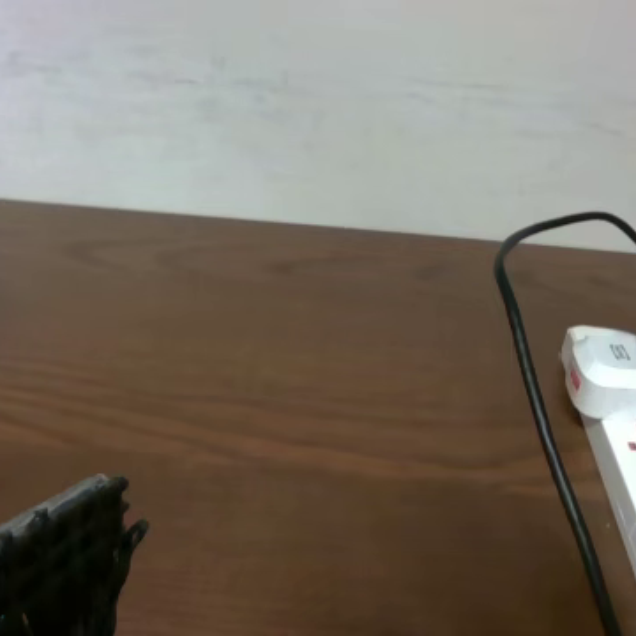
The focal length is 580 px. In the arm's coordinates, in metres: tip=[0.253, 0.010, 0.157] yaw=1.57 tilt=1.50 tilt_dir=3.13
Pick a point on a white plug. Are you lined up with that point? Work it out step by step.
White plug: pixel (624, 368)
Going straight down, the gripper lands: below the image
Gap right in the image ≈ 0.138 m
Gap up in the image ≈ 0.211 m
Image right, in the arm's axes = (cos(yaw), sin(yaw)) = (cos(1.57), sin(1.57)) = (0.001, 1.000)
Image up, in the arm's axes = (-sin(yaw), cos(yaw)) = (-1.000, 0.001)
Move = gap right × image right + gap up × image up = 0.138 × (0.001, 1.000) + 0.211 × (-1.000, 0.001) = (-0.211, 0.138) m
Goal = tip + move = (0.253, 0.010) + (-0.211, 0.138) = (0.042, 0.148) m
Length of the move = √((-0.211)² + 0.138²) = 0.252 m
Lined up (within 0.02 m)? 0.252 ≥ 0.02, so no
